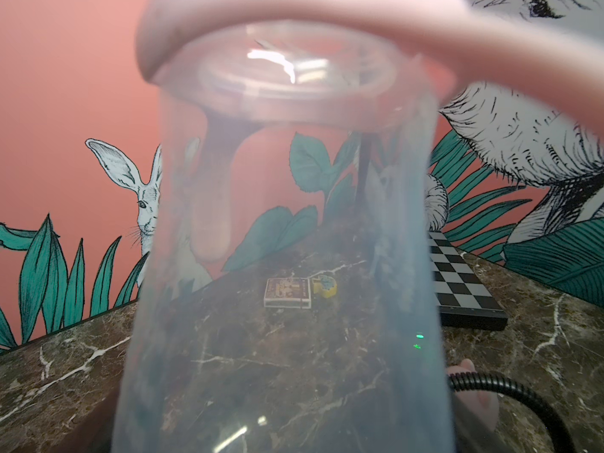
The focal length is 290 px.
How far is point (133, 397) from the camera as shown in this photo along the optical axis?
3.11 inches

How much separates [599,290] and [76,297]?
39.83 inches

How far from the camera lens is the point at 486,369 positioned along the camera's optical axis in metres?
0.45

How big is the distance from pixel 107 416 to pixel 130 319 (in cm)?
51.0

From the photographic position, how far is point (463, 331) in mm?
517

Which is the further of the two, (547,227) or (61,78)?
(547,227)

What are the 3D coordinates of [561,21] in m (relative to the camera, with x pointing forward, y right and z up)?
(0.559, 0.470, 0.352)

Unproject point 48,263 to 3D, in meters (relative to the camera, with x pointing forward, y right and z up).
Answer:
(0.443, -0.427, -0.058)

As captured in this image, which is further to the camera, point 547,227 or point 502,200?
point 502,200

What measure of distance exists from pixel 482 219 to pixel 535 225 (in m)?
0.10

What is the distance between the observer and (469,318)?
513 mm

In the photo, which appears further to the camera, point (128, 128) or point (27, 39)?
point (128, 128)

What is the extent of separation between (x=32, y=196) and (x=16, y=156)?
5.9cm

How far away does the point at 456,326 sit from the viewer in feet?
1.71

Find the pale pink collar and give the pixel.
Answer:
(312, 10)

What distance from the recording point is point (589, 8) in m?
0.53

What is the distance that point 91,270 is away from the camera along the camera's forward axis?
0.49m

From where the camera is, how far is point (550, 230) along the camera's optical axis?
67.5cm
